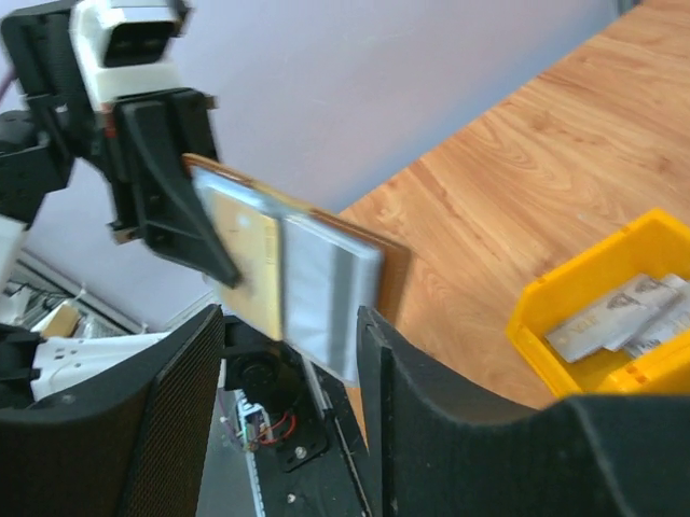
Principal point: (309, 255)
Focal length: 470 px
Using camera axes x right, y up, z backward, what displacement in m would take the gripper's fingertips to the tan credit card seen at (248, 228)?
Answer:
(-0.028, 0.035, -0.110)
